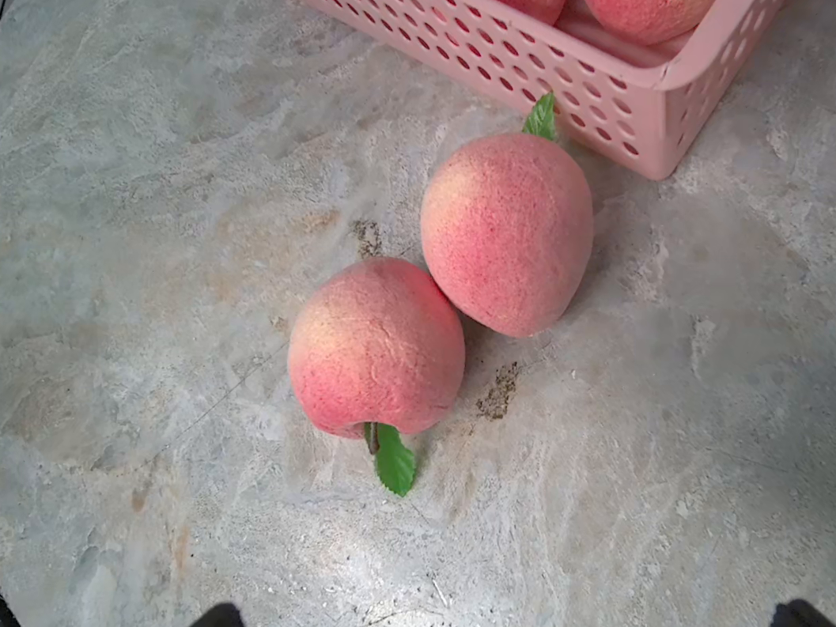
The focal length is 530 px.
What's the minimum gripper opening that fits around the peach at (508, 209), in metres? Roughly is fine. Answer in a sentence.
The true width of the peach at (508, 209) is 0.07 metres.

